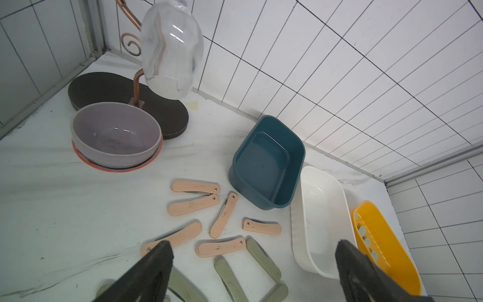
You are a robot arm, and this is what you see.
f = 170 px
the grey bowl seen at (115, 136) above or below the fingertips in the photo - above
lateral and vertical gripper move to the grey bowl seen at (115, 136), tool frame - left by 23.8 centimetres, then down by 2.4 centimetres
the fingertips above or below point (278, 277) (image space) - above
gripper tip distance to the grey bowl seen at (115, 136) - 32.3 centimetres
